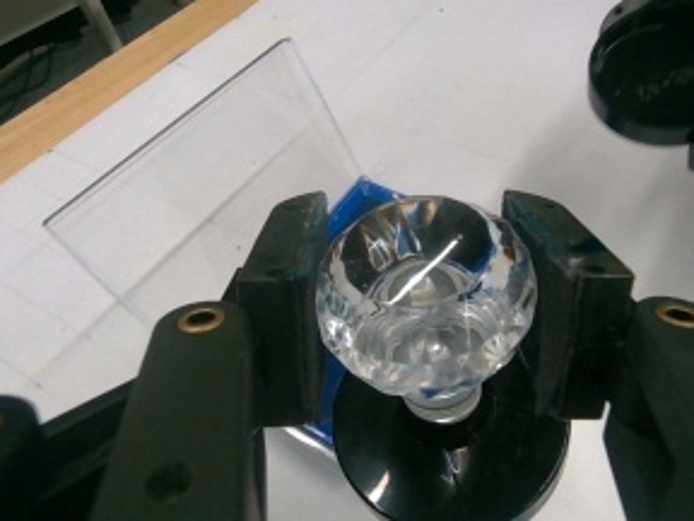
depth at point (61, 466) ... 7.0 cm.
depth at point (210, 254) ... 29.7 cm.
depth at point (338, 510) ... 20.1 cm.
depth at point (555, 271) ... 8.3 cm.
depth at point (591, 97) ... 17.9 cm.
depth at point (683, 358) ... 6.5 cm.
